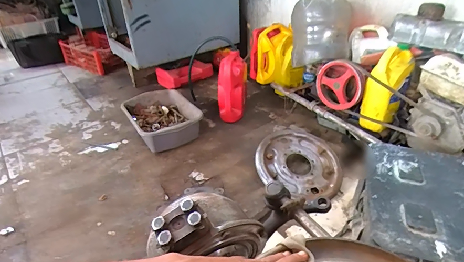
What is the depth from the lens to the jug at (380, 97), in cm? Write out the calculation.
Edges: (401, 49), (368, 129)
True size parallel to the image plane ≈ 30.9 cm
Size in pixels = √((401 - 368)² + (129 - 49)²) = 87 px
Focal length ≈ 290 px
Depth = focal length · true size / size in pixels = 290 · 30.9 / 87 = 103.0 cm
